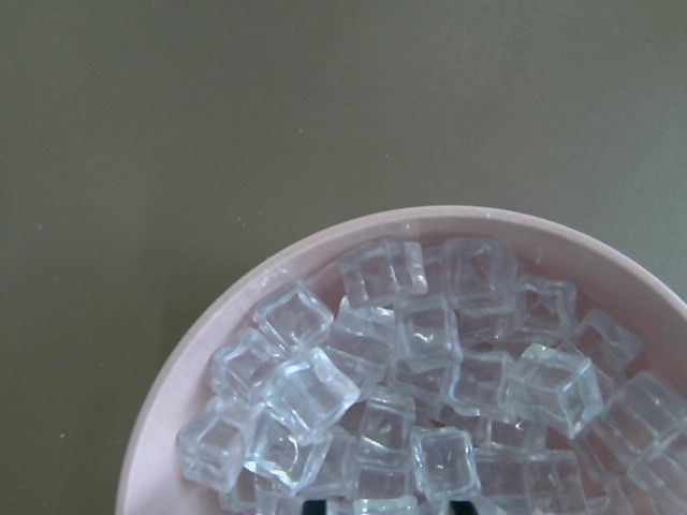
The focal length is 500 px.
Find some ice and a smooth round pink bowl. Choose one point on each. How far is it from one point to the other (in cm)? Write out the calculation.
Ice: at (384, 270), depth ≈ 17.8 cm
Smooth round pink bowl: at (612, 281), depth ≈ 16.2 cm
Offset across the image ≈ 7.3 cm
Depth offset = 17.8 − 16.2 = 1.6 cm
Straight-line distance = √(offset across the image² + depth offset²) = √(7.3² + 1.6²) = 7.5 cm
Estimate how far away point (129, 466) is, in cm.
16.0
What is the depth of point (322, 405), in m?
0.183
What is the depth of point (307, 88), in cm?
25.0
